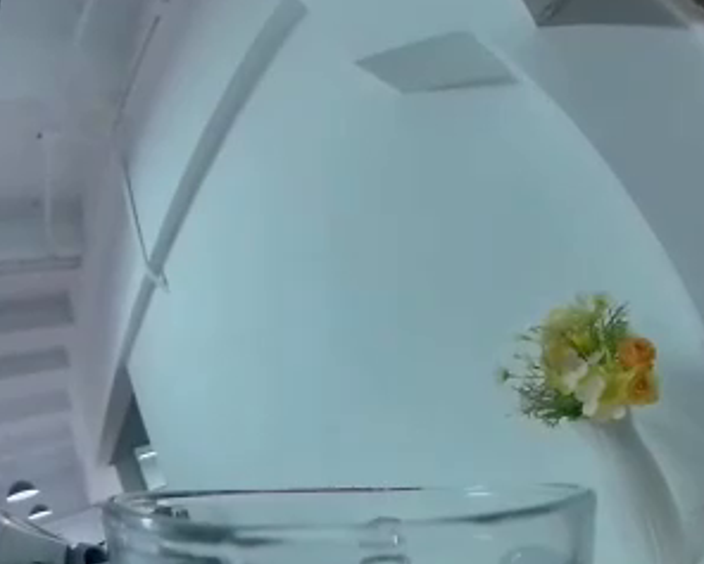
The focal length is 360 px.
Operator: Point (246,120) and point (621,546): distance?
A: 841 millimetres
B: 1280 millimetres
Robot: B
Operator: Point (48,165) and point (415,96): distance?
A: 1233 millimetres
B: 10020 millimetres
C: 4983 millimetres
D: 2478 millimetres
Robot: D
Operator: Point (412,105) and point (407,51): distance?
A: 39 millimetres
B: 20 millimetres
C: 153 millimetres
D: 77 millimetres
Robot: C
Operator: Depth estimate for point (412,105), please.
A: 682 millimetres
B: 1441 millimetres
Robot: A
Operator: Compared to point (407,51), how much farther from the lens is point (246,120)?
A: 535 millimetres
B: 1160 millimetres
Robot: A
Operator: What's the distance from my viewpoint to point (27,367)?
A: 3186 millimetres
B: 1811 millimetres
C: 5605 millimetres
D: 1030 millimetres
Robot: A
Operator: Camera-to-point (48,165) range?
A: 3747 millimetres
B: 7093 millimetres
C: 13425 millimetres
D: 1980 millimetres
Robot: D
